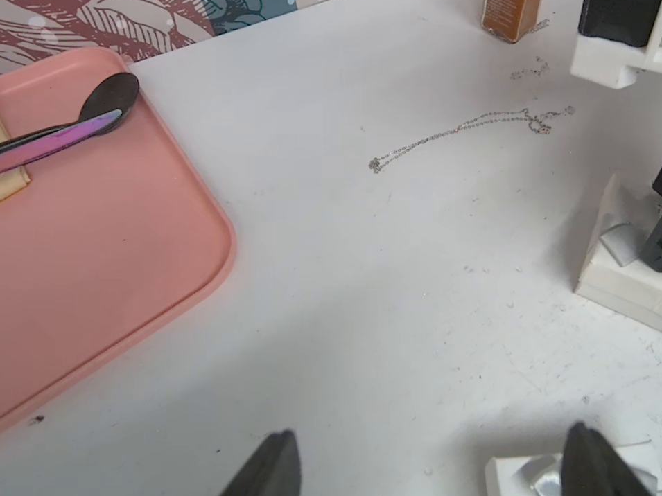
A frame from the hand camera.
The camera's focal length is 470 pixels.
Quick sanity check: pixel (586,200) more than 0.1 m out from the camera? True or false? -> True
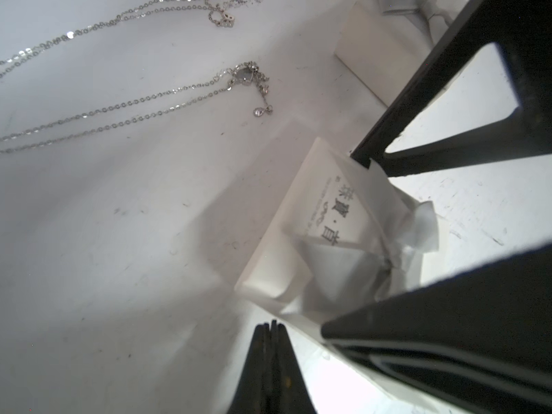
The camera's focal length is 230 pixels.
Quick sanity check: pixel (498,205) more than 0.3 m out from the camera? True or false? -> False
